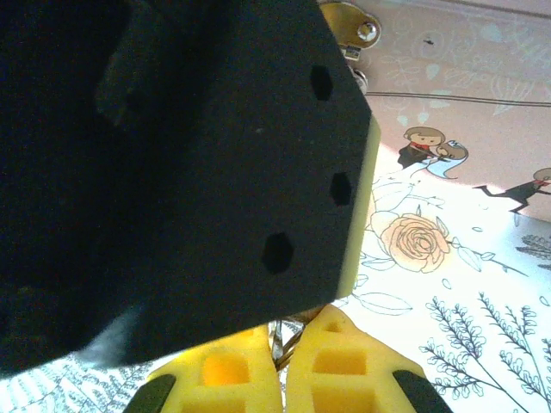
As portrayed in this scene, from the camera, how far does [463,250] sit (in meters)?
0.143

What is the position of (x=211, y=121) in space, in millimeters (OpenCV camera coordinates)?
(-8, -10, 38)

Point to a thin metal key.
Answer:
[281,346]

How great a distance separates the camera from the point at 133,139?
1.38 inches

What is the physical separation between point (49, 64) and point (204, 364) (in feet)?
0.193

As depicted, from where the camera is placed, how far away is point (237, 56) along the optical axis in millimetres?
41

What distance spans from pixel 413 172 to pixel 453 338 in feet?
0.231

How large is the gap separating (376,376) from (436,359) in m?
0.079

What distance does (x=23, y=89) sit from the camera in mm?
27

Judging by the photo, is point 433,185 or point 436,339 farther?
point 433,185

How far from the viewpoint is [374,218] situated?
0.150 meters

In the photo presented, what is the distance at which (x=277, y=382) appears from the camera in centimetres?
6.1

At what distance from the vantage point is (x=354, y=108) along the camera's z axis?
0.059 m

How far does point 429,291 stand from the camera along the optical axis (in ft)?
0.445

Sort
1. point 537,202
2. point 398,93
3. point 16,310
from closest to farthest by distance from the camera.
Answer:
point 16,310, point 398,93, point 537,202

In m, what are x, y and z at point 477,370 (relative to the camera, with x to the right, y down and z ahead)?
(0.074, 0.061, 0.123)

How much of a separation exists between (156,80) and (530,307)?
0.158 metres
